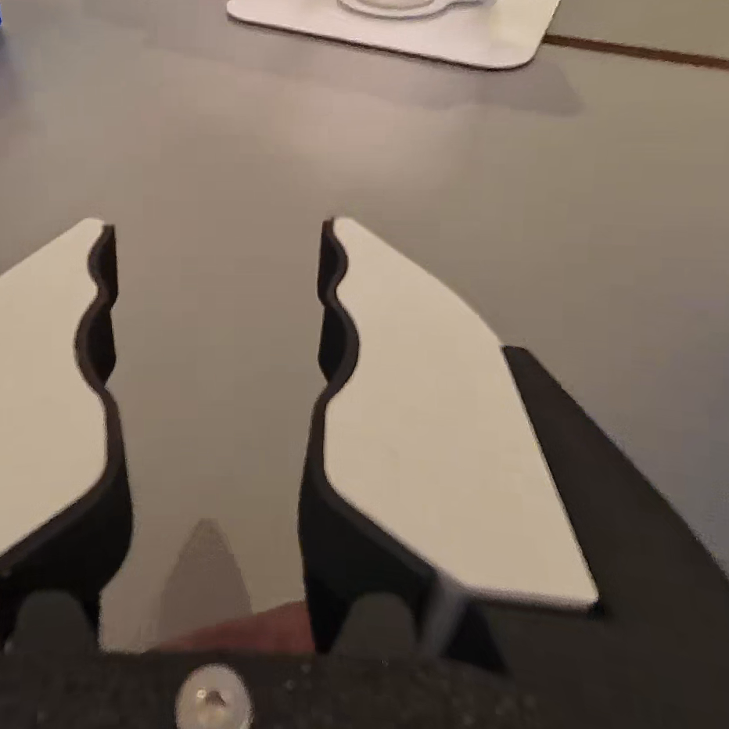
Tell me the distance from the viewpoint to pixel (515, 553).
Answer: 7.3 centimetres
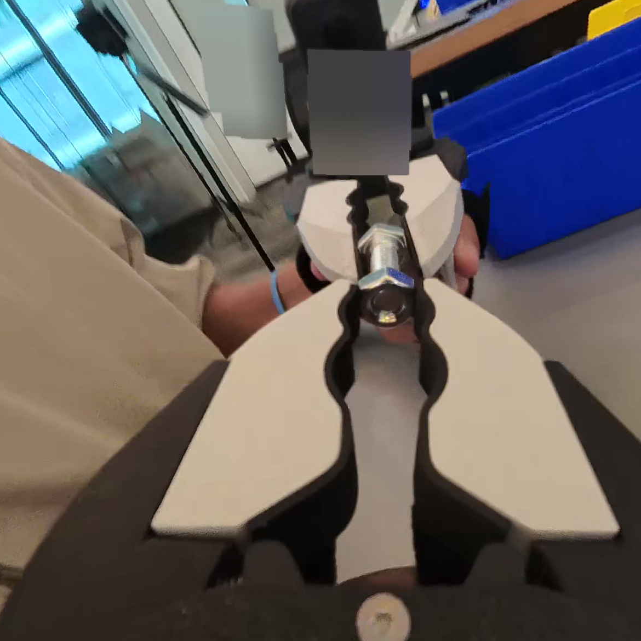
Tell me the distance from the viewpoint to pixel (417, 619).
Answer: 4.9 centimetres
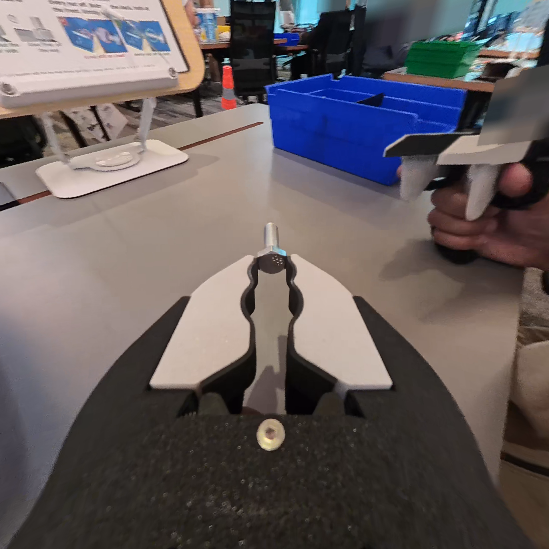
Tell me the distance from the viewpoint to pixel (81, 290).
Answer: 23.0 centimetres
